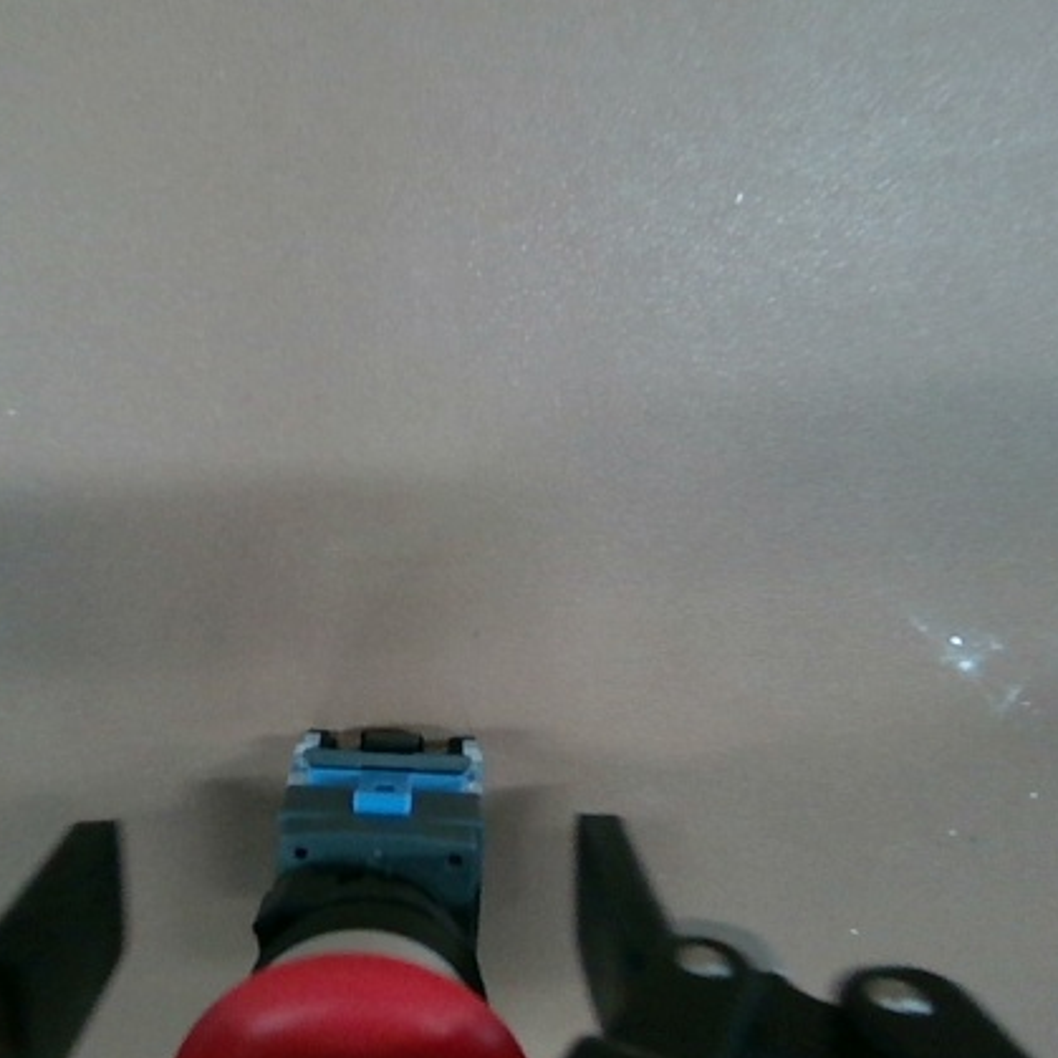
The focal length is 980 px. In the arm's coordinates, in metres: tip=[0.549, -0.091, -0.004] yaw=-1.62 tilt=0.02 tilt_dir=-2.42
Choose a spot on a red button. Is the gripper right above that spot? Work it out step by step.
Red button: pixel (369, 983)
Going straight down, the gripper lands at: (351, 845)
Offset right in the picture ≈ 0.005 m
Offset up in the picture ≈ 0.019 m (measured in the arm's xy plane; from this camera angle, the point appears below the landing spot)
Picture right, in the arm's axes = (cos(yaw), sin(yaw)) = (cos(-1.62), sin(-1.62)) = (-0.049, -0.999)
Picture up, in the arm's axes = (-sin(yaw), cos(yaw)) = (0.999, -0.049)
Move = offset right · picture right + offset up · picture up = 0.005 · (-0.049, -0.999) + 0.019 · (0.999, -0.049) = (0.019, -0.006) m
Goal = tip + move = (0.549, -0.091) + (0.019, -0.006) = (0.568, -0.097) m
Length of the move = √(0.019² + (-0.006)²) = 0.01992 m
Lined up (within 0.02 m)? 0.01992 < 0.02, so yes
